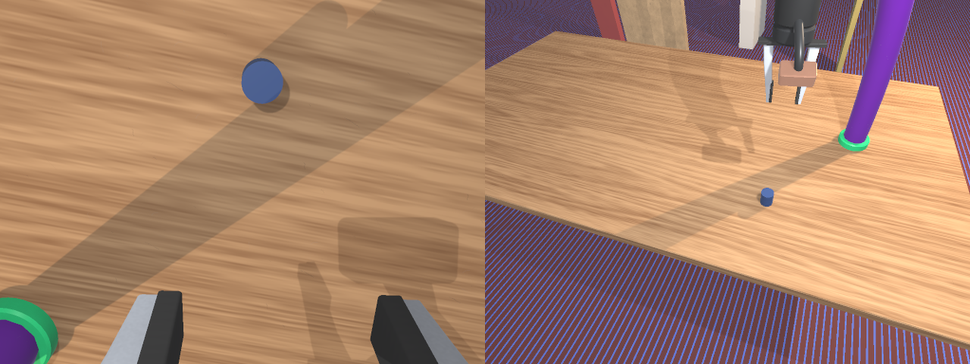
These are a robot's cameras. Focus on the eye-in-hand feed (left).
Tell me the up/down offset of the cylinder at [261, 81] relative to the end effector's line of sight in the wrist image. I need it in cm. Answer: up by 1.4 centimetres
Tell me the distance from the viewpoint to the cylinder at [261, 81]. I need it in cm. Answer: 31.3 centimetres
